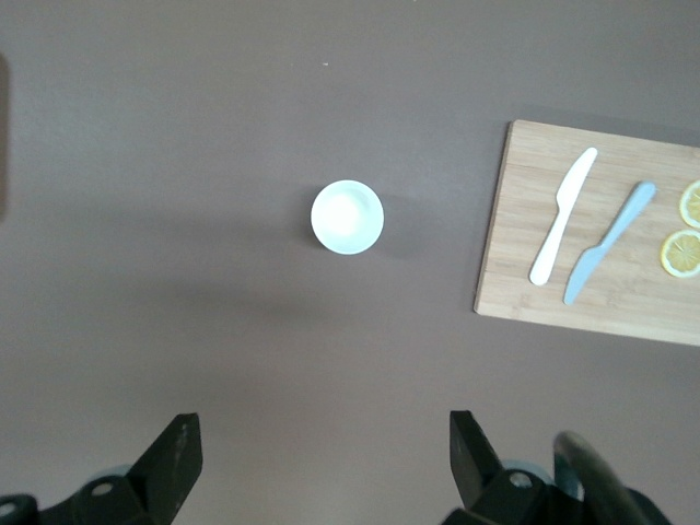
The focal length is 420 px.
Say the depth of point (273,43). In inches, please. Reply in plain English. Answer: The z-distance from the camera to point (273,43) is 19.4 inches.
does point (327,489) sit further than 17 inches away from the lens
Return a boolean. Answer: true
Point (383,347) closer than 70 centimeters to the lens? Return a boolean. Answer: true
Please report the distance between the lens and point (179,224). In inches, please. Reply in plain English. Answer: The distance from the camera to point (179,224) is 20.6 inches.
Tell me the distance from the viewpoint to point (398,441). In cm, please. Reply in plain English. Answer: Looking through the camera, point (398,441) is about 56.5 centimeters away.
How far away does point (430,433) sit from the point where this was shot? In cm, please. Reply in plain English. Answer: Point (430,433) sits 56.4 centimeters from the camera.
